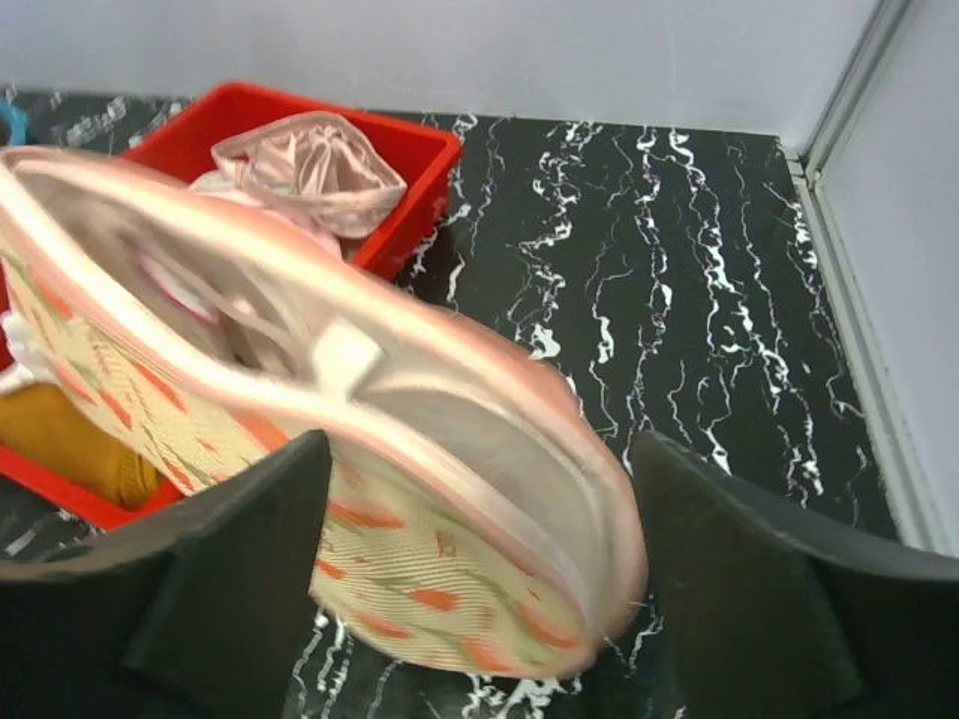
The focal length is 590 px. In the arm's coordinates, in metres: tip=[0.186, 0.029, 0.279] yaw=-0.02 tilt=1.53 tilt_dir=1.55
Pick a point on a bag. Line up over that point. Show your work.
Bag: pixel (511, 531)
Spot straight below the gripper: (495, 663)
Offset right in the image ≈ 0.008 m
Offset up in the image ≈ -0.013 m, ignoring height (the point only appears above the landing spot because of the viewpoint)
Image right, in the arm's axes = (cos(yaw), sin(yaw)) = (cos(-0.02), sin(-0.02)) = (1.000, -0.020)
Image up, in the arm's axes = (-sin(yaw), cos(yaw)) = (0.020, 1.000)
Move = offset right · image right + offset up · image up = 0.008 · (1.000, -0.020) + (-0.013) · (0.020, 1.000) = (0.008, -0.013) m
Goal = tip + move = (0.186, 0.029) + (0.008, -0.013) = (0.194, 0.016) m
Distance to move = √(0.008² + (-0.013)²) = 0.015 m
Lined up already (within 0.02 m)? 0.015 < 0.02, so yes
